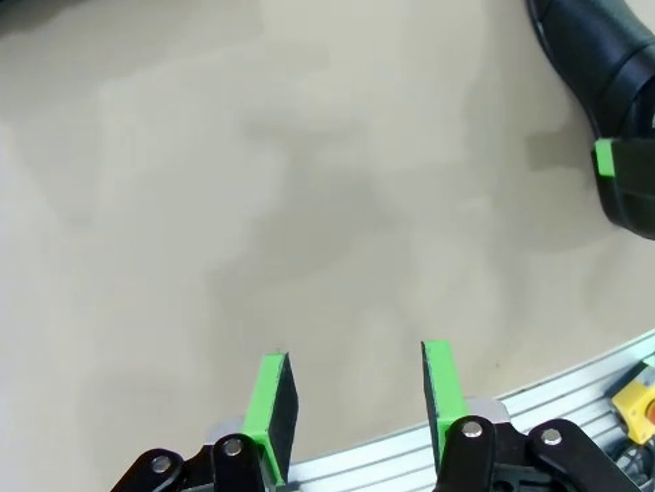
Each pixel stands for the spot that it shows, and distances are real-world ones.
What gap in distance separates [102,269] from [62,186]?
7.0 cm

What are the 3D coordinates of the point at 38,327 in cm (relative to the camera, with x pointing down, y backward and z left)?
(6.5, -34.2, 23.3)

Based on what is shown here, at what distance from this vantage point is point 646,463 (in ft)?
1.839

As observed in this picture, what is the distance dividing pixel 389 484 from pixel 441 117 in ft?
1.433

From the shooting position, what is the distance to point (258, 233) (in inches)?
13.63

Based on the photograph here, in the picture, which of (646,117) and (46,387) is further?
(46,387)

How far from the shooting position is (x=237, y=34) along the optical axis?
0.321 metres

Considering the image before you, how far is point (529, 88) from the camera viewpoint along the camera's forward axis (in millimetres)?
346

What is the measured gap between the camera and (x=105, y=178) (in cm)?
32.9

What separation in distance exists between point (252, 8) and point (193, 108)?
83mm

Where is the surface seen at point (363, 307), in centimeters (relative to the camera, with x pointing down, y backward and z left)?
(4.6, -36.2, -2.7)

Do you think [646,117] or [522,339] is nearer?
[646,117]

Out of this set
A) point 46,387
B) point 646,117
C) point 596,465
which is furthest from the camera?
point 46,387

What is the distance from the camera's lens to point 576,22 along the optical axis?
0.295 metres

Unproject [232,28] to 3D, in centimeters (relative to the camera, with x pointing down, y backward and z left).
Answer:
(-15.4, -32.0, 6.9)

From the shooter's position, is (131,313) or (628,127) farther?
(131,313)

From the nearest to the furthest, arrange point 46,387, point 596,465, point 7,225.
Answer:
point 596,465 → point 7,225 → point 46,387

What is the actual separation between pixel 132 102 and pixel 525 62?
0.978 feet

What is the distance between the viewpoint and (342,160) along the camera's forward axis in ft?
1.126

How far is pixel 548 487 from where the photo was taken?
89 millimetres

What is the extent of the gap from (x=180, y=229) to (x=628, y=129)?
0.323m

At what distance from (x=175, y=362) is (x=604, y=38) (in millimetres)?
397

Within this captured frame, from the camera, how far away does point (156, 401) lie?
360mm
